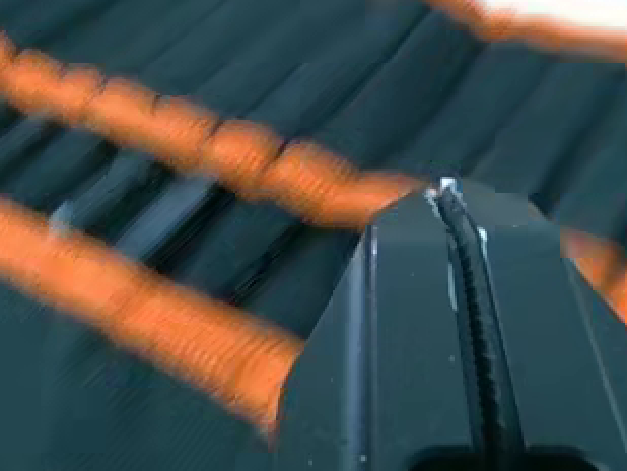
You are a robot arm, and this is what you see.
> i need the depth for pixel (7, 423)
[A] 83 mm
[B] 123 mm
[B]
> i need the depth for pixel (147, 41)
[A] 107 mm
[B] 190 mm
[B]
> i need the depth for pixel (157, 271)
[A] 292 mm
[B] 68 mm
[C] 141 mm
[C]
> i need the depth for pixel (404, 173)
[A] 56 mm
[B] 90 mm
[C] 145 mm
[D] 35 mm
[C]
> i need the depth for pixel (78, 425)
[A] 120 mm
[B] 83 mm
[A]
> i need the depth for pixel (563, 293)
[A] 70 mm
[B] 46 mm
[A]
